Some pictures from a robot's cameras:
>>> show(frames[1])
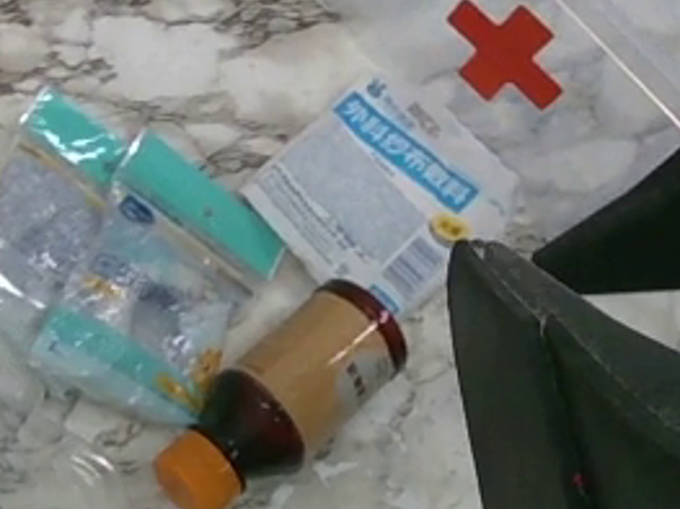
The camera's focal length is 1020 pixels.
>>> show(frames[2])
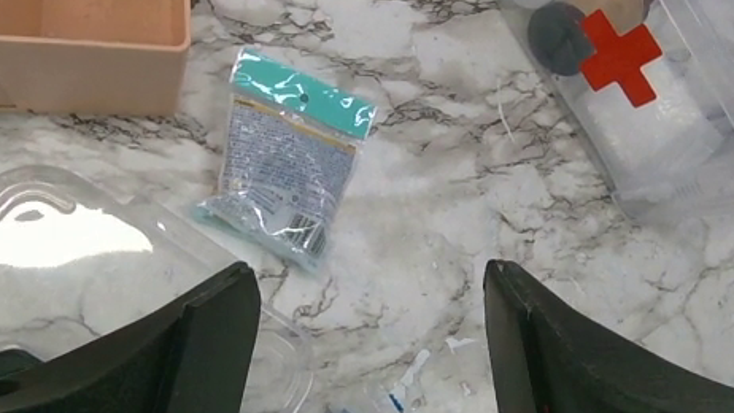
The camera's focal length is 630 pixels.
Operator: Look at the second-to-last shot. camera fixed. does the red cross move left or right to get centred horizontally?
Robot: left
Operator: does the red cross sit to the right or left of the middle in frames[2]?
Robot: right
